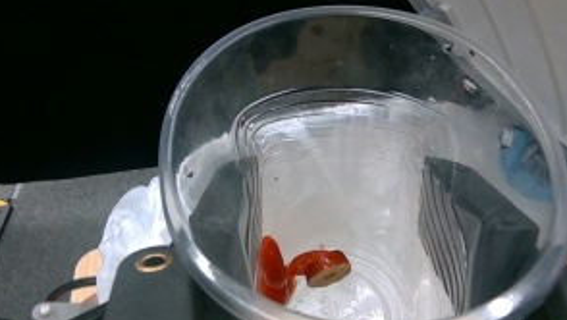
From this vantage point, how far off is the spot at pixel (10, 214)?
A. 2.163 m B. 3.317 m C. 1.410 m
C
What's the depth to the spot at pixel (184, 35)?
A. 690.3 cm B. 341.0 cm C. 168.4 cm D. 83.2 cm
D
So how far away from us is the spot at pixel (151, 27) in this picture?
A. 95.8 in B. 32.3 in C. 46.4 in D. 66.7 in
B
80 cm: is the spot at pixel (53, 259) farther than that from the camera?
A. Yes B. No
A
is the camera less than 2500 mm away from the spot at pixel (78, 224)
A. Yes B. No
A
